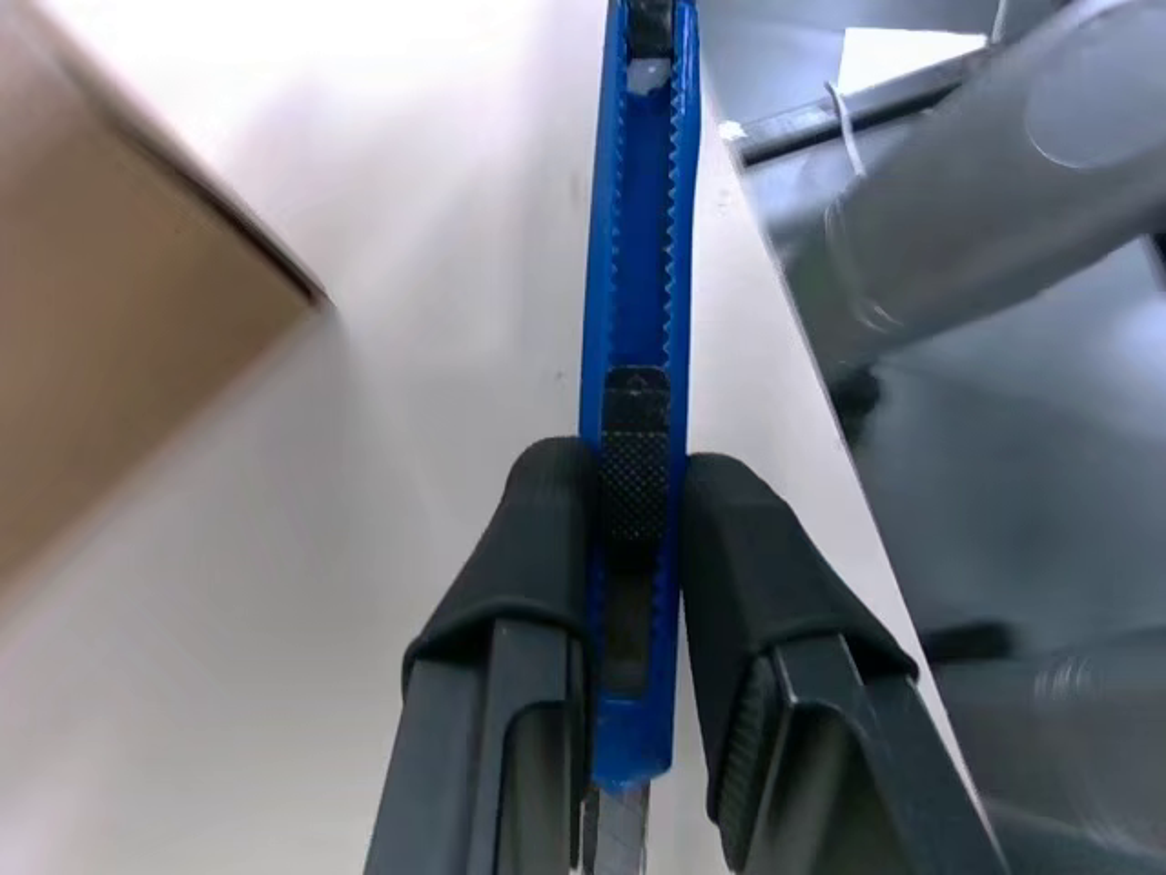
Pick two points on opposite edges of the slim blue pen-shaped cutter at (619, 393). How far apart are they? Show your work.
True span ≈ 1.4 cm
Endpoints: (582, 392), (686, 397)
Span in the image = √((686 - 582)² + (397 - 392)²) = 104 px
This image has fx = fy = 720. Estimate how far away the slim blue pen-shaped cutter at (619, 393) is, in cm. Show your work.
Distance from the camera = focal length · true span / span in the image = 720 · 1.4 / 104 = 9.7 cm
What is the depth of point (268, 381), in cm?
14.9
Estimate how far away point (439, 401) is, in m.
0.141
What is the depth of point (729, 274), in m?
0.140
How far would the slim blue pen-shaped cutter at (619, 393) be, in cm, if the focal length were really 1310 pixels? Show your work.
Distance from the camera = focal length · true span / span in the image = 1310 · 1.4 / 104 = 17.6 cm
